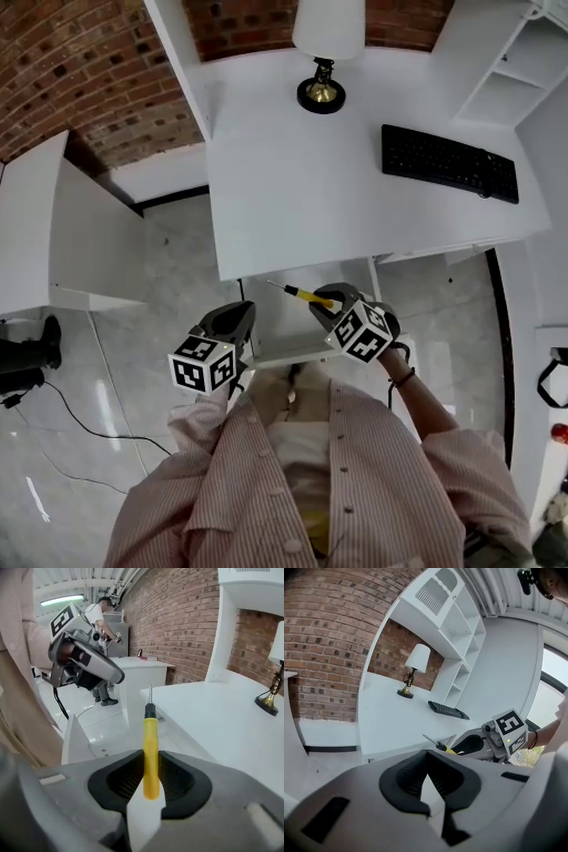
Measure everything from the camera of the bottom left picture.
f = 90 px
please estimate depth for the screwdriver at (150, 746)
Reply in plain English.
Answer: The estimated depth of the screwdriver at (150, 746) from the camera is 110 millimeters.
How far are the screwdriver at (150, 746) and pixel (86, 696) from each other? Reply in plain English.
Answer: In the real scene, the screwdriver at (150, 746) and pixel (86, 696) are separated by 2160 millimeters, point to point.
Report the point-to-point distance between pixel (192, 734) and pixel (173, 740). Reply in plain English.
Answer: A string stretched from pixel (192, 734) to pixel (173, 740) would measure 225 millimeters.
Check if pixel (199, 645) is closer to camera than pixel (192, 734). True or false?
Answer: false
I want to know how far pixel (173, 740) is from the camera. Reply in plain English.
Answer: From where the picture was taken, pixel (173, 740) is about 338 millimeters away.
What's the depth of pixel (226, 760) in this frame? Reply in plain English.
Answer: Pixel (226, 760) lies at roughly 88 millimeters from the camera.
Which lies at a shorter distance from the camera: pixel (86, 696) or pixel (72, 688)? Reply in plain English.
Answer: Out of pixel (86, 696) and pixel (72, 688), closest to the camera is pixel (86, 696).
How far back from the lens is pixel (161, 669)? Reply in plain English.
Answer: Pixel (161, 669) appears at a camera distance of 868 millimeters.
